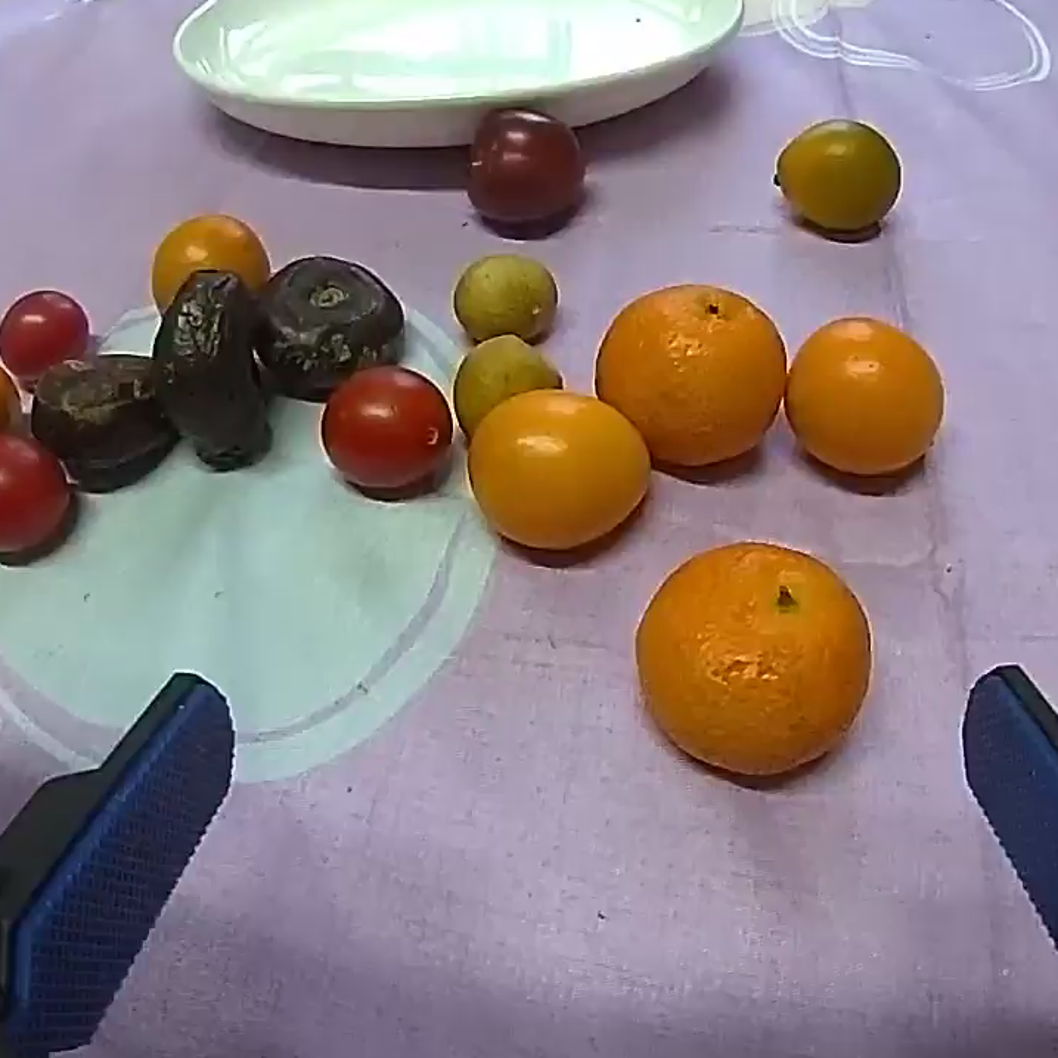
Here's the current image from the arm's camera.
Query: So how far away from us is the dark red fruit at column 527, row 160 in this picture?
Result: 27.9 cm
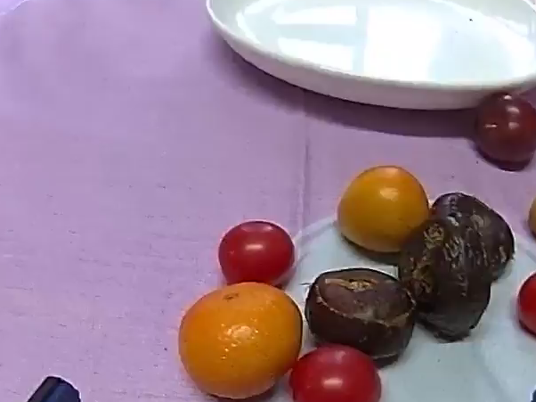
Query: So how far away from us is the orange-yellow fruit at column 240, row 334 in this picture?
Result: 17.2 cm
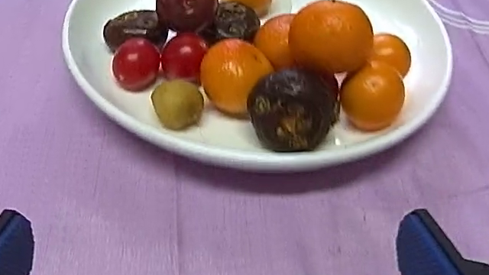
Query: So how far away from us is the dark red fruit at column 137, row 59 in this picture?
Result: 26.9 cm
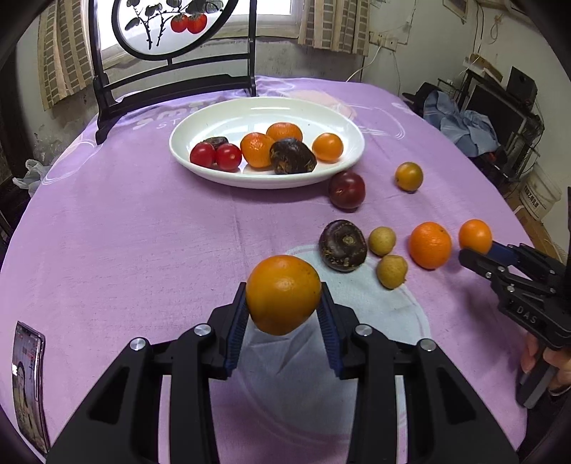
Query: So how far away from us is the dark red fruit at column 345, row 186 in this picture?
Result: 20.1 cm
